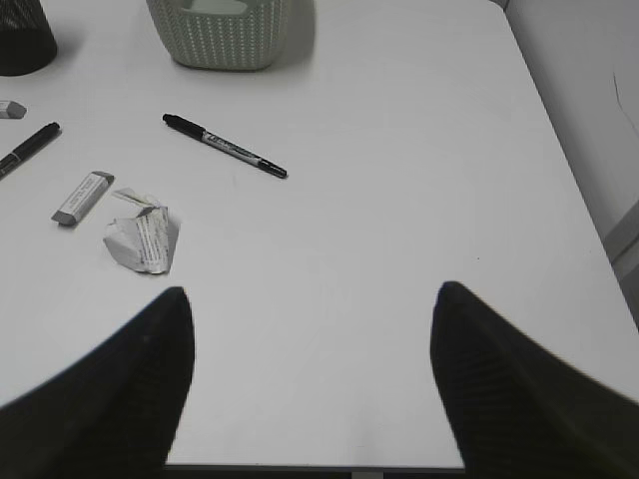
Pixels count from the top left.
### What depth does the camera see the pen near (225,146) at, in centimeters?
around 46.0 cm

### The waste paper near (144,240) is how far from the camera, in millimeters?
around 380 mm

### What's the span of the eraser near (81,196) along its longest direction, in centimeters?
around 5.7 cm

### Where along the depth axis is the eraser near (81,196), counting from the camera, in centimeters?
around 40.9 cm

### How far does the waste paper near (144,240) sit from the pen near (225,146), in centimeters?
around 12.6 cm

